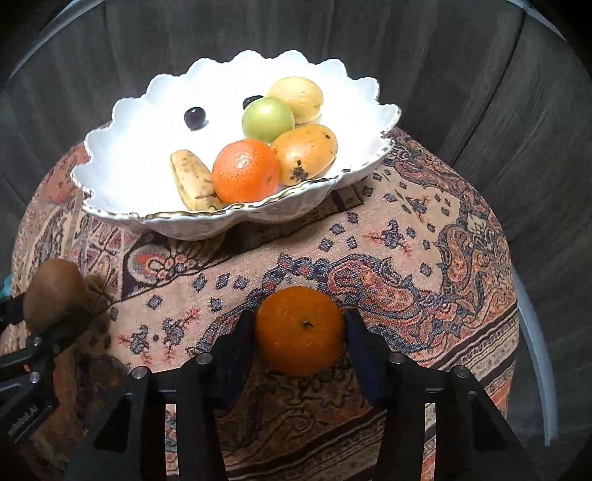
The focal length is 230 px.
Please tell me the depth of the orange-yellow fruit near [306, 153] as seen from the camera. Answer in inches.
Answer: 5.7 inches or so.
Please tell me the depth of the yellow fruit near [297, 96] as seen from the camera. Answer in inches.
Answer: 7.0 inches or so.
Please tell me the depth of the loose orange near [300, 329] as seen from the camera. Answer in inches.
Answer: 3.8 inches or so.
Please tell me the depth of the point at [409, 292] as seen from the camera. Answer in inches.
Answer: 5.7 inches or so.
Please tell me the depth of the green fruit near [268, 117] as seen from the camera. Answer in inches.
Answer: 6.5 inches or so.
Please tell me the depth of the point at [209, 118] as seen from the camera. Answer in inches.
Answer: 8.7 inches or so.
